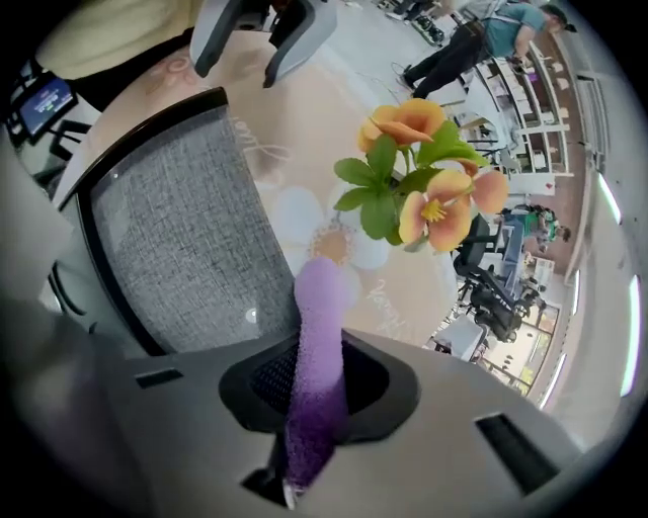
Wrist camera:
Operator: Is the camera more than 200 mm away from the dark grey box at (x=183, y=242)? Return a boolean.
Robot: false
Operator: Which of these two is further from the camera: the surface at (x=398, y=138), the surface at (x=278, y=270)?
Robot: the surface at (x=278, y=270)
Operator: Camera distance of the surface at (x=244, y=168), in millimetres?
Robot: 93 mm
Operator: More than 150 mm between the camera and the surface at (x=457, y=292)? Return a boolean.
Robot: true
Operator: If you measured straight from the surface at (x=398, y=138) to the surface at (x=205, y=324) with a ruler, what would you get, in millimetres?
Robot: 193 mm
